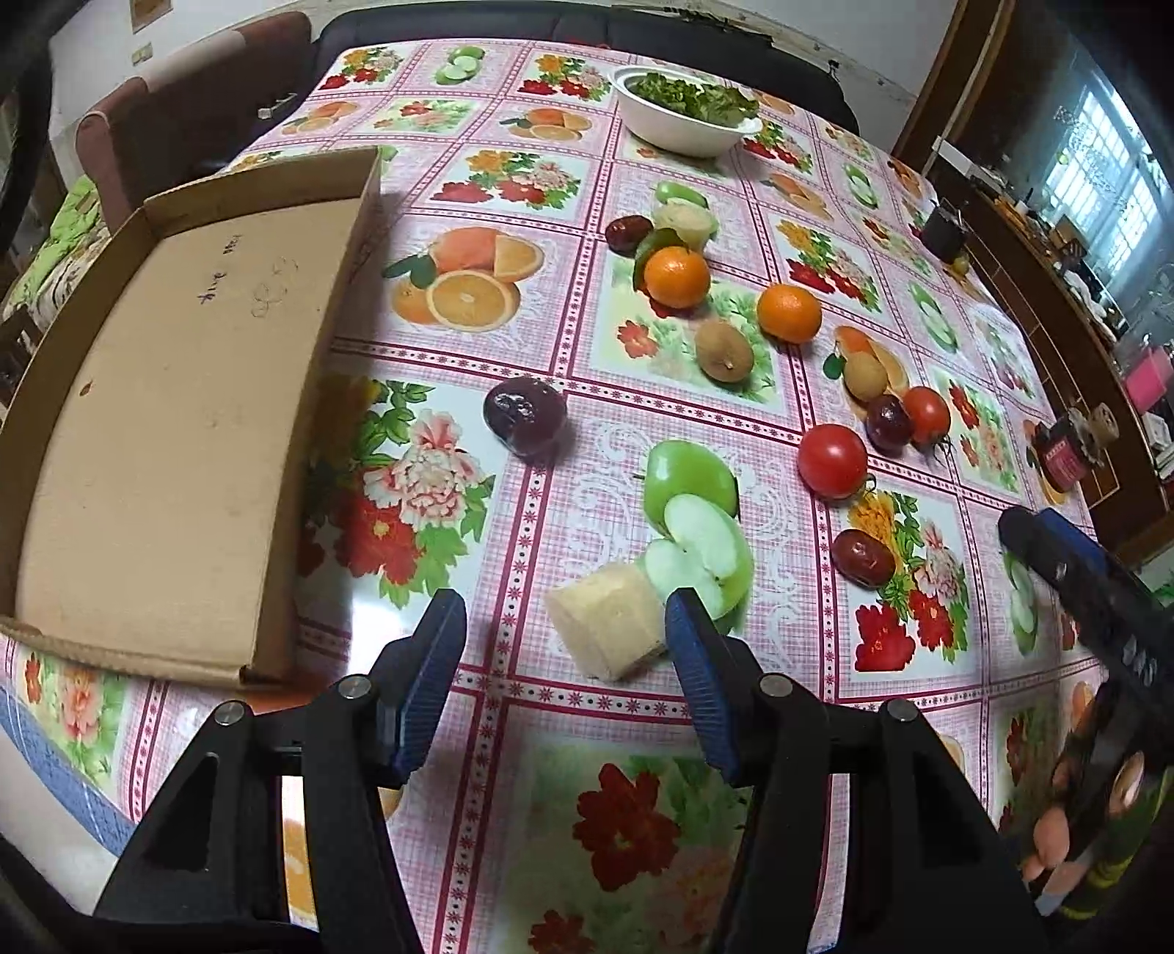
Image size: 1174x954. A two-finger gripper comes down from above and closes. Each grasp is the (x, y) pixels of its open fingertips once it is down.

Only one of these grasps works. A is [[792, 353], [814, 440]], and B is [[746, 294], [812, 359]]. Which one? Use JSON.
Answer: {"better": "B", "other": "misses"}

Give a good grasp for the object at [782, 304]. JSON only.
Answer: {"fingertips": [[718, 290], [839, 355]]}

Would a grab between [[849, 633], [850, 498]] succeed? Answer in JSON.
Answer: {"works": false, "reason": "blocked"}

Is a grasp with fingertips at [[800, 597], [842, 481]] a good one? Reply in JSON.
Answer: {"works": false, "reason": "slips"}

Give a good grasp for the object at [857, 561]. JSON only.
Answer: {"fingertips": [[847, 603], [865, 528]]}

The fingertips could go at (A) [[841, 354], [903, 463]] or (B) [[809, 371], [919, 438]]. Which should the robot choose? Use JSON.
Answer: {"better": "A", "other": "slips"}

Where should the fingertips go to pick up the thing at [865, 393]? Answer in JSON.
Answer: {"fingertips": [[842, 355], [901, 462]]}

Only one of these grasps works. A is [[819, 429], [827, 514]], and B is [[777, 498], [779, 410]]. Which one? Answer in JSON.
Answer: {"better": "A", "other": "misses"}

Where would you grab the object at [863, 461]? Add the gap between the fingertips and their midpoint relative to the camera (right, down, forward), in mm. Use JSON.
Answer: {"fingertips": [[786, 419], [858, 519]], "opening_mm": 56, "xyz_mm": [114, -6, 177]}

